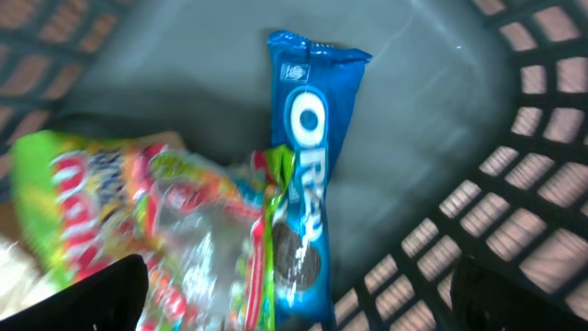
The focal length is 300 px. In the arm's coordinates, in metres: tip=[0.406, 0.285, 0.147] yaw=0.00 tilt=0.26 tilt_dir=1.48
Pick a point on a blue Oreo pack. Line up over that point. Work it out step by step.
Blue Oreo pack: at (319, 69)
Spot straight below the gripper: (290, 178)
Gap right in the picture ≈ 0.019 m
Gap up in the picture ≈ 0.076 m
Picture right, in the arm's axes = (cos(yaw), sin(yaw)) = (cos(0.00), sin(0.00)) = (1.000, 0.000)
Picture up, in the arm's axes = (-sin(yaw), cos(yaw)) = (0.000, 1.000)
Move = gap right × picture right + gap up × picture up = 0.019 × (1.000, 0.000) + 0.076 × (0.000, 1.000) = (0.019, 0.076) m
Goal = tip + move = (0.406, 0.285) + (0.019, 0.076) = (0.425, 0.361) m
Distance to move = √(0.019² + 0.076²) = 0.078 m
Lined up to begin with (within 0.02 m)? 0.078 ≥ 0.02, so no
